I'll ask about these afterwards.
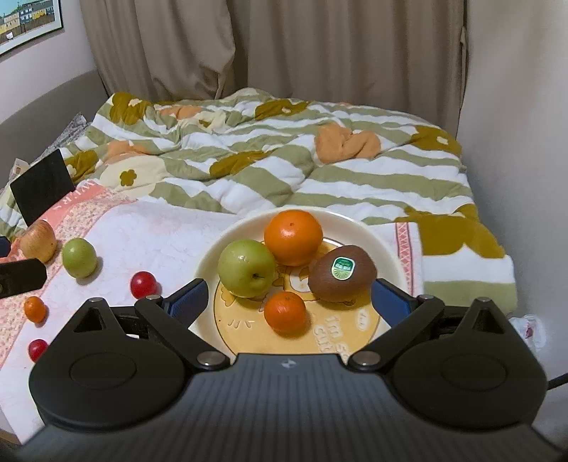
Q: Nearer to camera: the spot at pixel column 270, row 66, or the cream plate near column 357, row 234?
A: cream plate near column 357, row 234
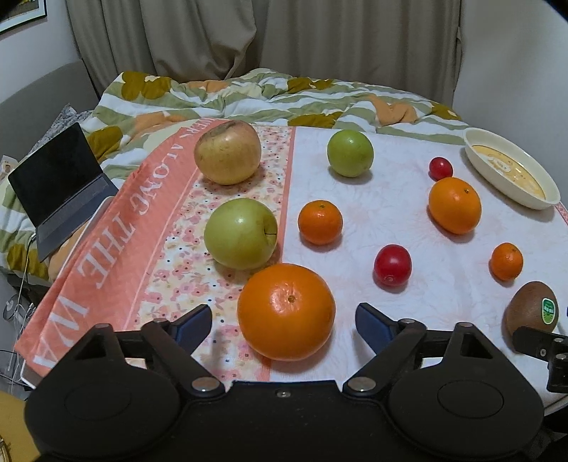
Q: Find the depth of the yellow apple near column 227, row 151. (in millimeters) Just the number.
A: 240
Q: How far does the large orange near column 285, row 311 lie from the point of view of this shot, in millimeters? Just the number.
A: 137
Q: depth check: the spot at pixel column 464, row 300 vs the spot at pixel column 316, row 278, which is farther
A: spot at pixel column 464, row 300
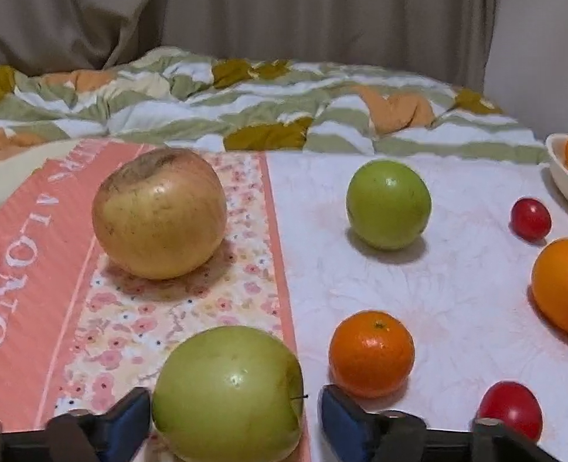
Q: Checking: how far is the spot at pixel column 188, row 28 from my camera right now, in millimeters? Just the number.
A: 1306
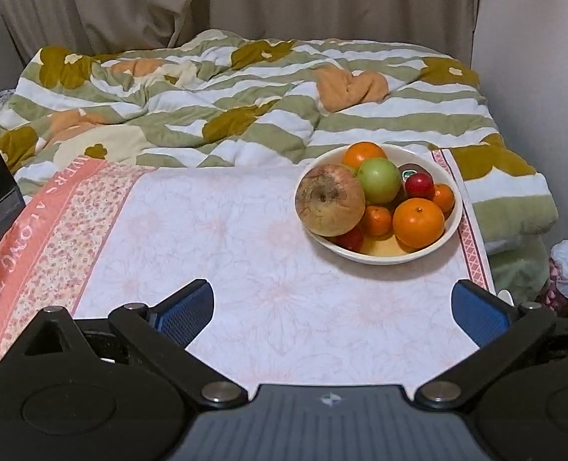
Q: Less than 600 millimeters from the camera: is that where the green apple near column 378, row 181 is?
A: yes
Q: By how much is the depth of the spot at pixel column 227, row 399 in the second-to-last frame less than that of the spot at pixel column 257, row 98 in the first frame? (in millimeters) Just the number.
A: 1037
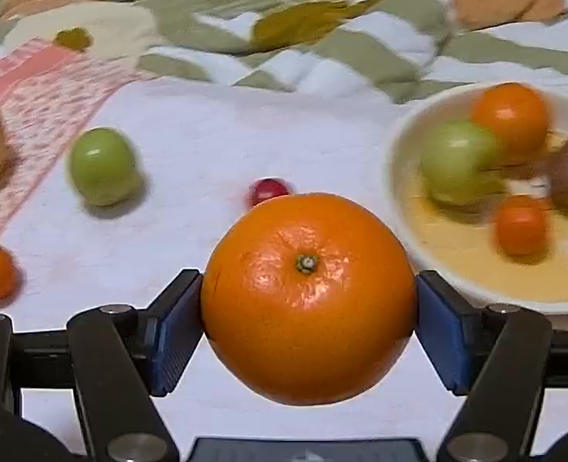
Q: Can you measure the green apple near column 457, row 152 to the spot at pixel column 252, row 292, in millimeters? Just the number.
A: 249
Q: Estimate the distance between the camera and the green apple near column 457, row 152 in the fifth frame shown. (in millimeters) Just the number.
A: 339
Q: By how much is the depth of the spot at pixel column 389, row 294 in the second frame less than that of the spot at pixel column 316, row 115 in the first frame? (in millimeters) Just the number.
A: 814
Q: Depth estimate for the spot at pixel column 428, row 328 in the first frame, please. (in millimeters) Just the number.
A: 71
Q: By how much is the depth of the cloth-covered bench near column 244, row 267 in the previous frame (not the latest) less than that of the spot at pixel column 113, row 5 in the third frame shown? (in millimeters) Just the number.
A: 670
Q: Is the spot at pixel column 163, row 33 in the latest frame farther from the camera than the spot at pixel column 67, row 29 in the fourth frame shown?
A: no
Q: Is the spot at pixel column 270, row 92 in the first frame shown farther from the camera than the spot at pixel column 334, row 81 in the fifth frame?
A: yes
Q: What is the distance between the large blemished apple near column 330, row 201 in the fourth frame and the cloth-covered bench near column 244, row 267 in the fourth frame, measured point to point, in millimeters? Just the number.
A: 129
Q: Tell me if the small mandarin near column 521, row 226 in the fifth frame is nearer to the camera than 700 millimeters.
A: yes
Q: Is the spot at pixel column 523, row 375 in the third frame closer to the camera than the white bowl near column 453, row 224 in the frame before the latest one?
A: yes
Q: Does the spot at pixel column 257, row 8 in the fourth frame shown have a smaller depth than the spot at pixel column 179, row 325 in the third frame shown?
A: no
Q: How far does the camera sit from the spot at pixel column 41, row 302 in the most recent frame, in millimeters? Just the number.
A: 354
